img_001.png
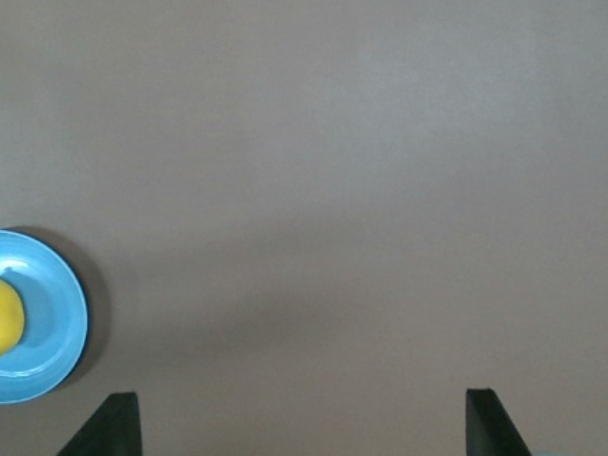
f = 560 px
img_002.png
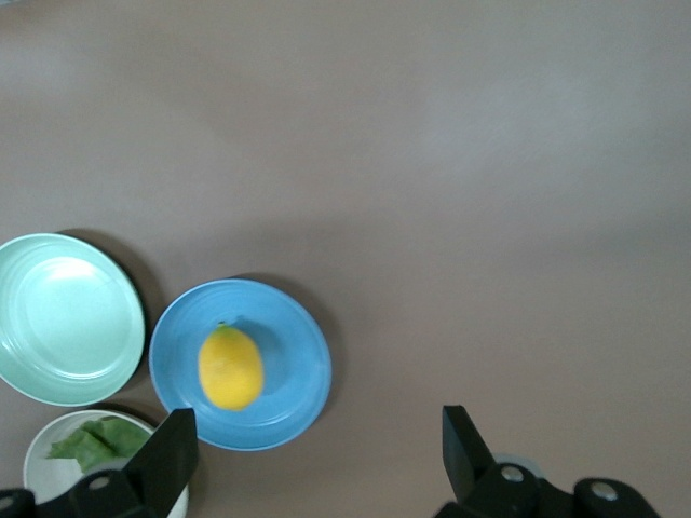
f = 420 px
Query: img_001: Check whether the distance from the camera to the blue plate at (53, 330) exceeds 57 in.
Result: No.
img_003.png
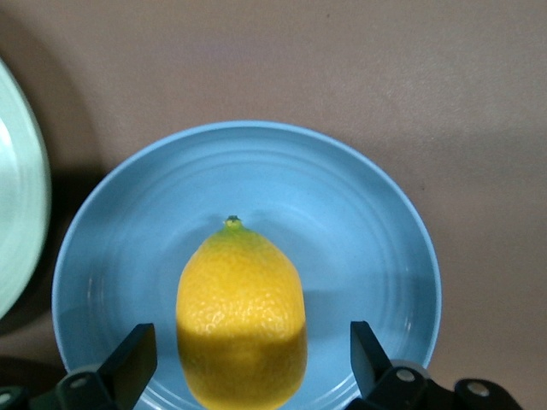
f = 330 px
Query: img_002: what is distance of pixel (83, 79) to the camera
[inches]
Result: Its depth is about 16.6 in.
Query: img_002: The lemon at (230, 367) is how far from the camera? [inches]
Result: Looks like 16.2 in.
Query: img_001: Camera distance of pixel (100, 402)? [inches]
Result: Depth: 26.4 in.
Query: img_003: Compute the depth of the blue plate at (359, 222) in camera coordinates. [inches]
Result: Depth: 6.7 in.
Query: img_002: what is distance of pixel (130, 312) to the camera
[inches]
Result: 17.7 in from the camera.
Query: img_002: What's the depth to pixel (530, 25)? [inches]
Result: Depth: 15.1 in.
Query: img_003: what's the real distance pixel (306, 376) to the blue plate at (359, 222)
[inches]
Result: Just about 3.7 in.
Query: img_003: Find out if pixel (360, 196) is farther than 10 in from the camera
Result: No.
